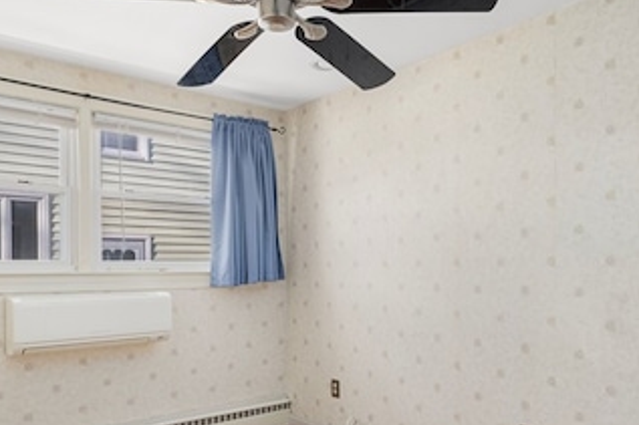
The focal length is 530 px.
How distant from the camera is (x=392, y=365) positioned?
3.03 meters

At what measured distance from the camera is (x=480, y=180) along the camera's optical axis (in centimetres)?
264

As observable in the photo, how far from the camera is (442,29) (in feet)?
8.65

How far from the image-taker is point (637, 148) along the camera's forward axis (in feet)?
6.70

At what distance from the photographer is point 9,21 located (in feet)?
9.00

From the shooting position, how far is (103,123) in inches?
133

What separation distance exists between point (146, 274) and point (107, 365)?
58cm

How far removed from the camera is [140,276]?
335 centimetres

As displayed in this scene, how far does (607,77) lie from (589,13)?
29 cm

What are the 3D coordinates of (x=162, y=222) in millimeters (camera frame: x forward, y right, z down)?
(3579, -993, 93)

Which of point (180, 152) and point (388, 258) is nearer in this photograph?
point (388, 258)

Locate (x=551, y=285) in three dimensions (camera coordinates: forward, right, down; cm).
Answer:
(228, 104, 33)

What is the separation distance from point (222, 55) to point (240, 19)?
63 cm

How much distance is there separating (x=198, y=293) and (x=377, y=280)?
121 centimetres

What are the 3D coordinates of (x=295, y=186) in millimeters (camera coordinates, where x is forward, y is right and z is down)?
(3960, -153, -163)

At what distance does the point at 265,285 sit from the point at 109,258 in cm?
104

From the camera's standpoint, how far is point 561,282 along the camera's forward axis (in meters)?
2.24

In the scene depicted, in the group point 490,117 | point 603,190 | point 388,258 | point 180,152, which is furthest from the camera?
point 180,152

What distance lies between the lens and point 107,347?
3.18m

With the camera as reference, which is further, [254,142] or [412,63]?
[254,142]

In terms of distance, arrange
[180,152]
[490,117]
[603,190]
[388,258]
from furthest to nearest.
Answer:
[180,152] > [388,258] > [490,117] > [603,190]

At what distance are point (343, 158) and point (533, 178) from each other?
1.39 m

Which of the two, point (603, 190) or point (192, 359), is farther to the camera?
point (192, 359)
